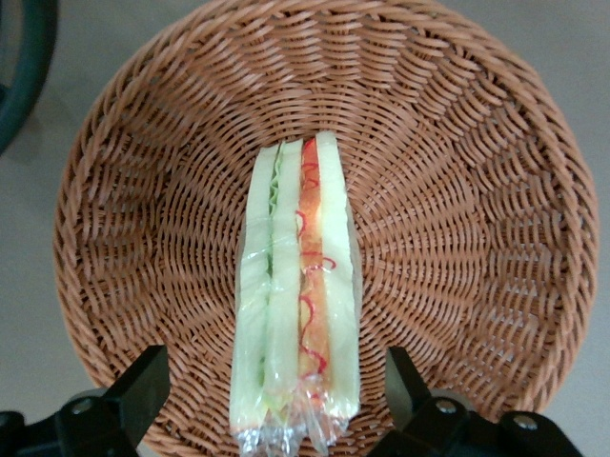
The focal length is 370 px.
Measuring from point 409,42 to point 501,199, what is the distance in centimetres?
10.5

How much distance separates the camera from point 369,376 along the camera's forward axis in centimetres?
24.8

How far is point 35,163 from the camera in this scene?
256 millimetres

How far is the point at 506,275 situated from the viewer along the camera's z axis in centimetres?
22.5

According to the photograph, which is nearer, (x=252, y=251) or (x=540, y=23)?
(x=252, y=251)

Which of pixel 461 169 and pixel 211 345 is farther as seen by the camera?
pixel 211 345

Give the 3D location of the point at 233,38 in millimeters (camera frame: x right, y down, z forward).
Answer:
(-40, -104, 195)

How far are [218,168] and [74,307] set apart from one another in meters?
0.115

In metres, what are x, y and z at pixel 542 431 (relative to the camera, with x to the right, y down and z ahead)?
(0.059, 0.050, 0.092)

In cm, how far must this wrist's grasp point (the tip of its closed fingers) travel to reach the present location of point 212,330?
10.3

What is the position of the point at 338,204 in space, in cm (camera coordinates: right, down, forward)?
(1.5, -1.4, 17.9)

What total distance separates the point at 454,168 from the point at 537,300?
0.090 m

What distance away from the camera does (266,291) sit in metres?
0.155

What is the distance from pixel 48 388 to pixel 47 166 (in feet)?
0.550

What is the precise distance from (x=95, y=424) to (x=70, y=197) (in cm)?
14.4

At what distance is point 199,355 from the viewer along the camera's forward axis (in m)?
0.254

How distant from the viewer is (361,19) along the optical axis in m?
0.188

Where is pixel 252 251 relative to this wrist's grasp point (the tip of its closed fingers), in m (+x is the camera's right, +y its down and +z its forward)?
(-0.013, -0.044, 0.008)

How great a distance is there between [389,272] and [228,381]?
5.27 inches

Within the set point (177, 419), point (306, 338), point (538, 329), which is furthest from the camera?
point (177, 419)

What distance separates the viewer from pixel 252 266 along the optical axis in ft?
0.545

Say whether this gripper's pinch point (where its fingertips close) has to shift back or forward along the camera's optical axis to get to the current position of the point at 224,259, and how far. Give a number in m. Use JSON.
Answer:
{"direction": "forward", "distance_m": 0.080}

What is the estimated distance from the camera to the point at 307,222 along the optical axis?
17.3 cm

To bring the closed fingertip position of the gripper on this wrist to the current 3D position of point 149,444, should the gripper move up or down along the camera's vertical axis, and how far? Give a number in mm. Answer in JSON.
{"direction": "down", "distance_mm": 72}

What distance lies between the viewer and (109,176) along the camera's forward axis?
0.212 metres

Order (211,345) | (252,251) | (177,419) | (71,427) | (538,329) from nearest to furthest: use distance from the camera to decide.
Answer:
1. (71,427)
2. (252,251)
3. (538,329)
4. (177,419)
5. (211,345)

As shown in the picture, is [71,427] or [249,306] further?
[249,306]
